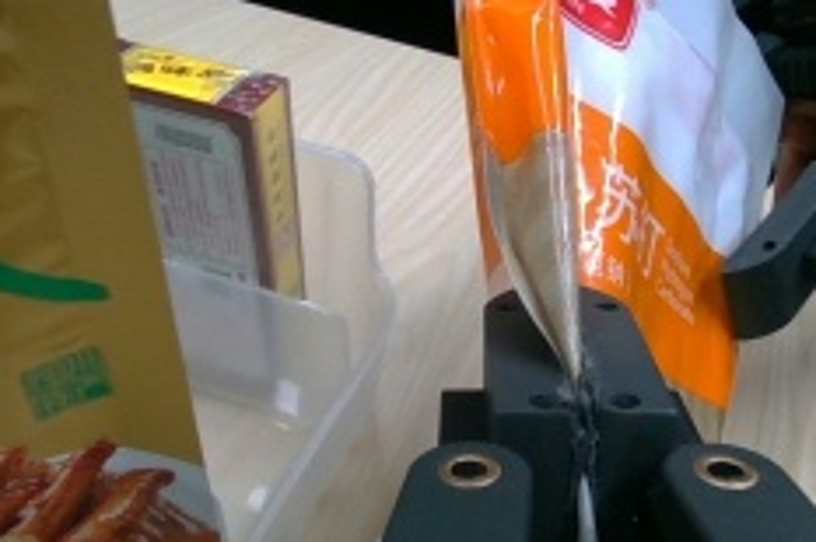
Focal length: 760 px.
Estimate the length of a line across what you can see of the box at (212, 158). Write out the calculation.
True size ≈ 6.5 cm
Opposite edges: (205, 62), (221, 274)
Apparent size = √((221 − 205)² + (274 − 62)²) = 213 px
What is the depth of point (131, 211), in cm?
13.1
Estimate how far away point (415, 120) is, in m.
0.46
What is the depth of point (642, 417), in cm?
7.9
